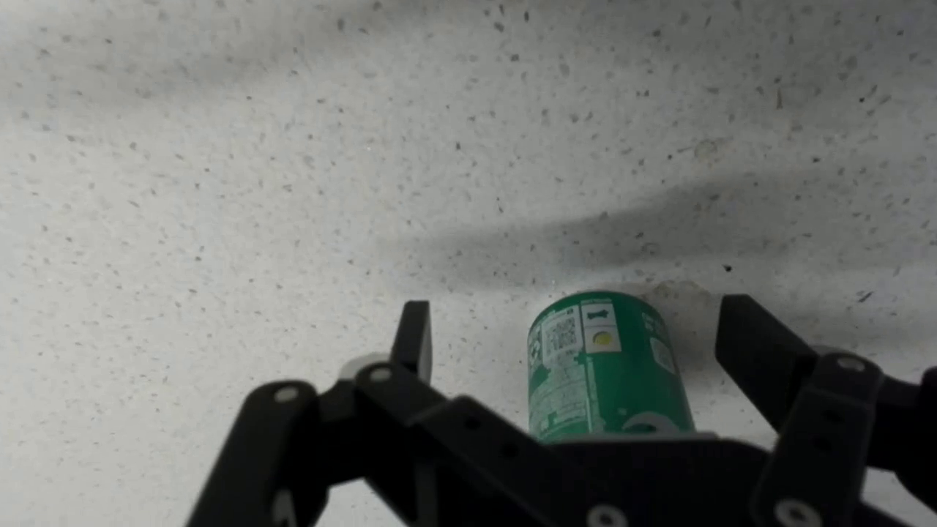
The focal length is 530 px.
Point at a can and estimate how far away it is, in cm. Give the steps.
Position in the image: (607, 365)
Opposite edges: (527, 369), (674, 359)
Span in pixels = √((674 − 527)² + (369 − 359)²) = 147 px
Physical span ≈ 5.4 cm
Distance from the camera = focal length × physical span / span in pixels = 530 × 5.4 / 147 = 19.5 cm
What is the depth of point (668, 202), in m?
0.187
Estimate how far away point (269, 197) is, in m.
0.196
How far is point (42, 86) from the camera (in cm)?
17.5
